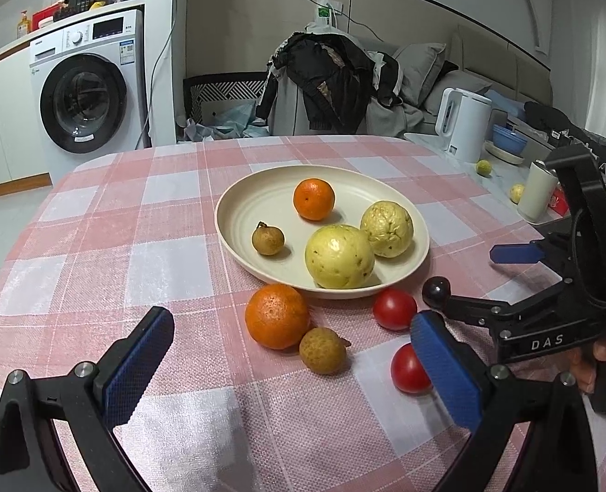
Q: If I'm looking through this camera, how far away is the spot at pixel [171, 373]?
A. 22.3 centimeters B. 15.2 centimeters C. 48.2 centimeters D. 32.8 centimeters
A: B
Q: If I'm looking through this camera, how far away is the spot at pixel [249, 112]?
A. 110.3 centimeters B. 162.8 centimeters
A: B
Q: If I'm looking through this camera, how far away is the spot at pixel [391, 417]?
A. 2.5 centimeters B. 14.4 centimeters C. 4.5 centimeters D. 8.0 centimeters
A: B
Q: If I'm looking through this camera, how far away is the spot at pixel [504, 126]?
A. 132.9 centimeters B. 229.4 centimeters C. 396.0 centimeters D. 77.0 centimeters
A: A
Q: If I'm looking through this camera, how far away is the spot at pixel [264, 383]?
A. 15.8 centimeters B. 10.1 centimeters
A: A
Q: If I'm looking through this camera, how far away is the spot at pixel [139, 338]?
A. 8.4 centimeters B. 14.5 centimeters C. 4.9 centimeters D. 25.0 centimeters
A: A
